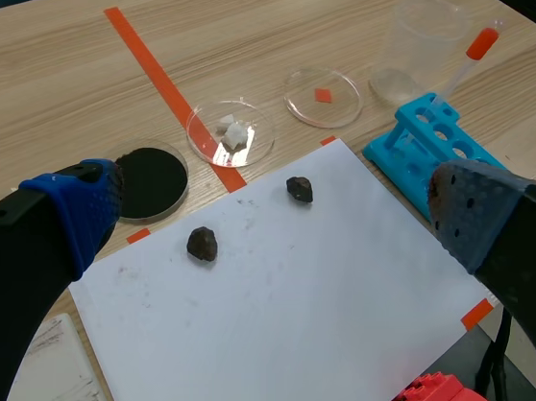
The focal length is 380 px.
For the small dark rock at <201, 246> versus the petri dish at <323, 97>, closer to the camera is the small dark rock.
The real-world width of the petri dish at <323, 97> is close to 9.1 centimetres.
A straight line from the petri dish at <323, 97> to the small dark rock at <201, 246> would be 23.6 centimetres long.
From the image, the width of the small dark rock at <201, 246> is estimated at 2.4 centimetres.
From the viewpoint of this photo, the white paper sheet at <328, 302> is 31.2 centimetres away.
